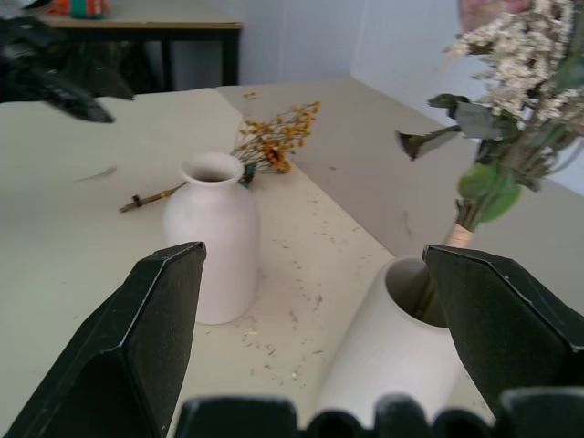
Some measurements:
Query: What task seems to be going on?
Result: Putting flowers in a vase
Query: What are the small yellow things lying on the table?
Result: Flowers
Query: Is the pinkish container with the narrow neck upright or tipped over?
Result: Upright
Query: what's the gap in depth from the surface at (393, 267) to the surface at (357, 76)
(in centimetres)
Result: Approximately 72.0 cm
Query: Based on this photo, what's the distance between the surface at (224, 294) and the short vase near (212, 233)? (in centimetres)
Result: Approximately 6.3 cm
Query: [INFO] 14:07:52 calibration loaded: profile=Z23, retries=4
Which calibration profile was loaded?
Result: Z23
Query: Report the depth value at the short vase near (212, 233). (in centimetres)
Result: Approximately 26.2 cm
